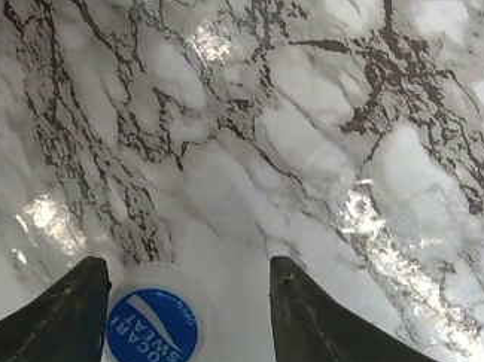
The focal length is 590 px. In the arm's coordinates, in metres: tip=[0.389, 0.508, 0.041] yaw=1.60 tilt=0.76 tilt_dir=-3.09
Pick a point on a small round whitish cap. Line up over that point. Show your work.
Small round whitish cap: at (158, 309)
Where the gripper would land: (190, 255)
Offset right in the image: about -0.009 m
Offset up in the image: about -0.015 m
Image right, in the arm's axes = (cos(yaw), sin(yaw)) = (cos(1.60), sin(1.60)) = (-0.029, 1.000)
Image up, in the arm's axes = (-sin(yaw), cos(yaw)) = (-1.000, -0.029)
Move = offset right * image right + offset up * image up = -0.009 * (-0.029, 1.000) + (-0.015) * (-1.000, -0.029) = (0.015, -0.009) m
Target = tip + move = (0.389, 0.508) + (0.015, -0.009) = (0.404, 0.499) m
Distance to move = sqrt(0.015^2 + (-0.009)^2) = 0.017 m
Lined up to begin with (within 0.02 m)? 0.017 < 0.02, so yes
